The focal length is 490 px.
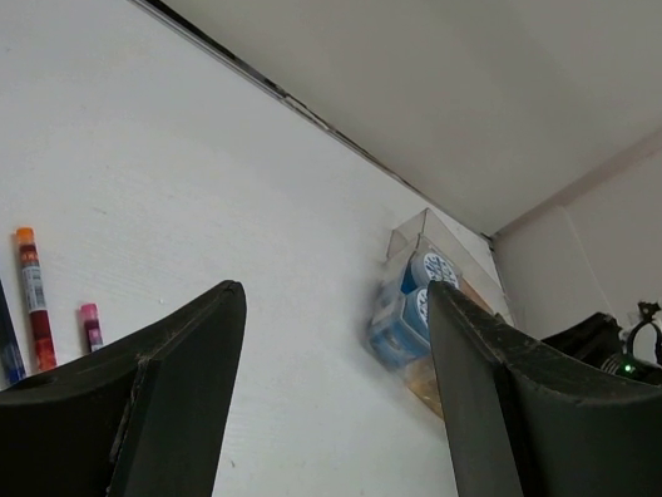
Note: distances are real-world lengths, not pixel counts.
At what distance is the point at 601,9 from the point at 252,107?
18.83 inches

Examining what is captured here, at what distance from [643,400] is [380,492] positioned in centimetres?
44.4

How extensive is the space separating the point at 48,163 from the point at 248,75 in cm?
32.8

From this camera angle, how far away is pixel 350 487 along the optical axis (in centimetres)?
41.5

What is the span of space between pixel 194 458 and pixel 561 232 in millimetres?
940

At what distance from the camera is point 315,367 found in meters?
0.454

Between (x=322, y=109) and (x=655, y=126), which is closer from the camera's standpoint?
(x=322, y=109)

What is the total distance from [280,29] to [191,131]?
216mm

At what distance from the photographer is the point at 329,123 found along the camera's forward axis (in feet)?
2.427

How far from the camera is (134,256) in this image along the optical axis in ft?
1.225

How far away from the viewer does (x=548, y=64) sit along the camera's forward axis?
0.689 meters

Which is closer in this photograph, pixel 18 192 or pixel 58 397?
pixel 58 397

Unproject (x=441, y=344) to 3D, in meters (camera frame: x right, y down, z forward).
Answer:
(0.028, 0.024, 0.121)

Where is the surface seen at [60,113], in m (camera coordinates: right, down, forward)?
(-0.211, -0.106, 0.388)

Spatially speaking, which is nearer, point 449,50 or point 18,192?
point 18,192

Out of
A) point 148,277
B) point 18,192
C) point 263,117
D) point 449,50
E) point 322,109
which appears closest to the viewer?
point 18,192

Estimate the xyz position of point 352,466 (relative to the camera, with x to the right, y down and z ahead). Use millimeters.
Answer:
(19, 188, 428)

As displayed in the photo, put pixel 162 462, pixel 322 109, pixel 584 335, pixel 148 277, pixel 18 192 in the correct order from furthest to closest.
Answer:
pixel 322 109 → pixel 584 335 → pixel 148 277 → pixel 18 192 → pixel 162 462

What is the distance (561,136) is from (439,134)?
21.5cm

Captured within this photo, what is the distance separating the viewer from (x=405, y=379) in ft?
1.773

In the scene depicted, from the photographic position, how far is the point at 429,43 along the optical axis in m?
0.647

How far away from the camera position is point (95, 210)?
369 mm

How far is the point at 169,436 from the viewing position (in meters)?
0.091
